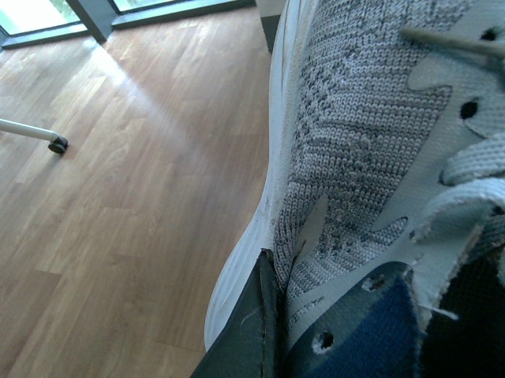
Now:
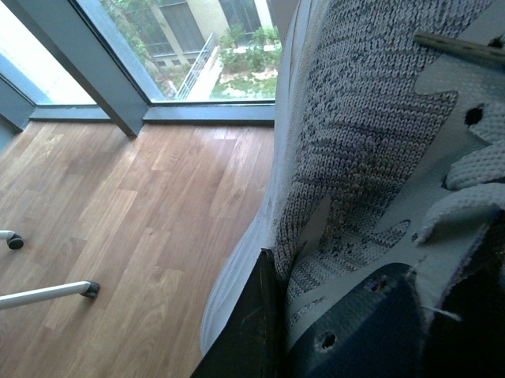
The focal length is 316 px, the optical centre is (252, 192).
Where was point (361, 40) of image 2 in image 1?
moved
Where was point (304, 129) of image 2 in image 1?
moved
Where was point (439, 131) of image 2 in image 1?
moved
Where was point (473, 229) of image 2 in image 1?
on the gripper
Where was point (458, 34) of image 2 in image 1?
moved
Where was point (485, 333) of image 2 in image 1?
on the gripper
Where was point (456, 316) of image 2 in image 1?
on the gripper
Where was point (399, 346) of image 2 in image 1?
on the gripper
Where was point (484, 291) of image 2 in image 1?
on the gripper
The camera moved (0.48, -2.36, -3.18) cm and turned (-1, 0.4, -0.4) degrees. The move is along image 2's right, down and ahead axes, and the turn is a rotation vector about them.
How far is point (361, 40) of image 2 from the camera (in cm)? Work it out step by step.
In image 1: it moved, so can't triangulate
Estimated depth: about 8.5 cm
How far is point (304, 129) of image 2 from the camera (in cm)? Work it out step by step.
In image 1: it moved, so can't triangulate
Estimated depth: about 9.5 cm
